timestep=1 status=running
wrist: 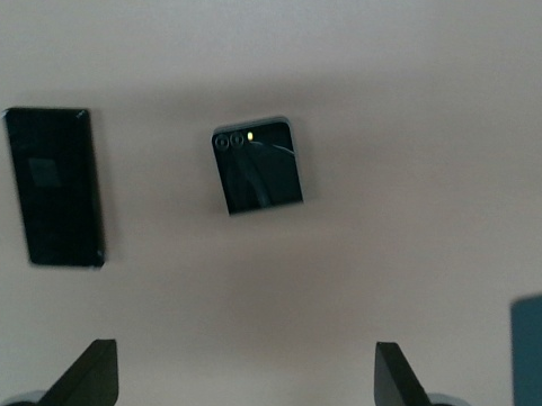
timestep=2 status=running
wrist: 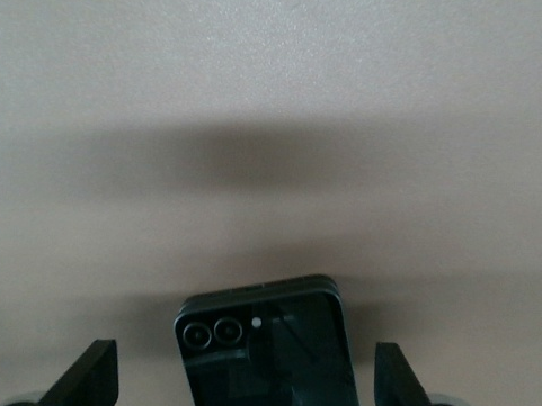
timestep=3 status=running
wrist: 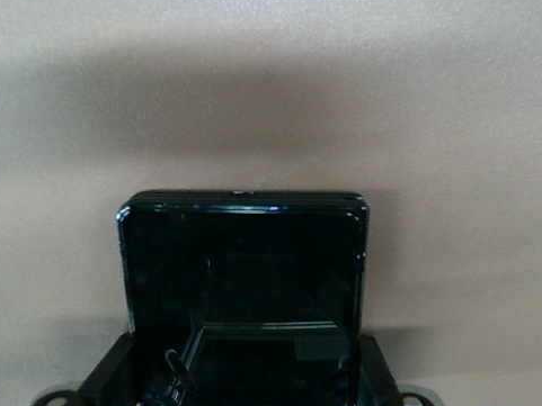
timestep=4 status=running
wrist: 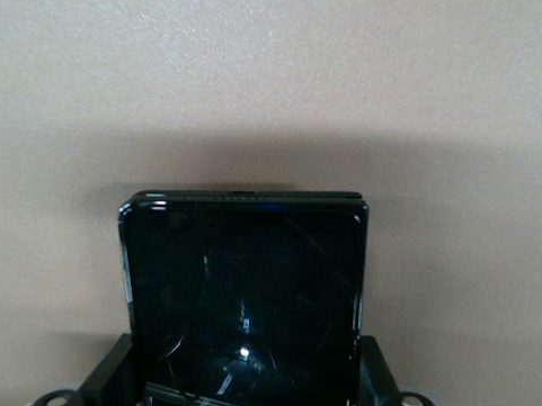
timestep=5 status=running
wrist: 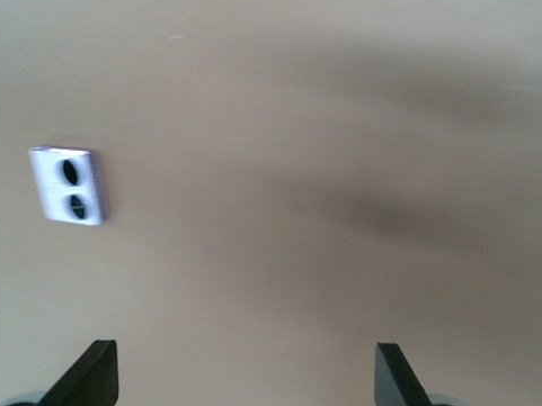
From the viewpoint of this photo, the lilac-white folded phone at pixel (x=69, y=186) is forty-seven centimetres away.
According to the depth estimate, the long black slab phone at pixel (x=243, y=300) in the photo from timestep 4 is thirteen centimetres from the camera.
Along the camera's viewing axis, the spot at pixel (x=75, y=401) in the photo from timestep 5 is twelve centimetres out.
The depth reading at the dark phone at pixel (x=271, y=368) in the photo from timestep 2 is eighteen centimetres.
